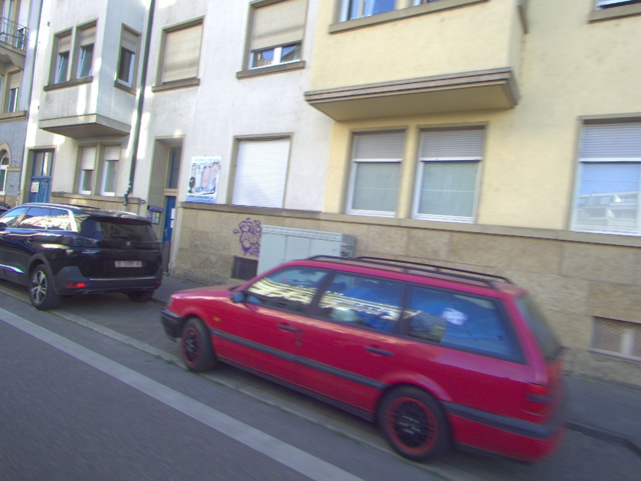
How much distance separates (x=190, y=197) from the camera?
10862 millimetres

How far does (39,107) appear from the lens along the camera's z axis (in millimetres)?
13939

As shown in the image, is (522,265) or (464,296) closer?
(464,296)

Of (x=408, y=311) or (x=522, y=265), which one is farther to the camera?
(x=522, y=265)

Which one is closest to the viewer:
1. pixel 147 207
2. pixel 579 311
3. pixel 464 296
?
pixel 464 296

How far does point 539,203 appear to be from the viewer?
19.7 ft

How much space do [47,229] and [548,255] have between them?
7934 millimetres

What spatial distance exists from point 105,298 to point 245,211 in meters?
3.37

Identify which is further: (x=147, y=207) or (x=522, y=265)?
(x=147, y=207)

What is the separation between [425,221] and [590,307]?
2.83 m

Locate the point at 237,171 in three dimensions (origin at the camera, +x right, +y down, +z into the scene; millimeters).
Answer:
(-2070, -1659, 10184)

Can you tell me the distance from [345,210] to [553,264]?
12.9 feet

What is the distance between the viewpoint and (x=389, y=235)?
7394 millimetres

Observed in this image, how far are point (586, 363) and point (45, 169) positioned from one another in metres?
20.0

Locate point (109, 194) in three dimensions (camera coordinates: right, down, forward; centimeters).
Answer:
(-689, -146, 1359)

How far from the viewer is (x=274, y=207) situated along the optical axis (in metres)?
9.40

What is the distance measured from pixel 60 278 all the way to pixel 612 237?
321 inches

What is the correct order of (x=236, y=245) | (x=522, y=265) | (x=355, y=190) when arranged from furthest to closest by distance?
(x=236, y=245)
(x=355, y=190)
(x=522, y=265)

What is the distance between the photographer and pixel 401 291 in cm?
373

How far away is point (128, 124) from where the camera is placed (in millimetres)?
12675

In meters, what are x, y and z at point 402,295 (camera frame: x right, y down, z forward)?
(0.70, 0.44, 3.29)

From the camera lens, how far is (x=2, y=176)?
752 inches

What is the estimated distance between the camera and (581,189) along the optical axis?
5.86 metres
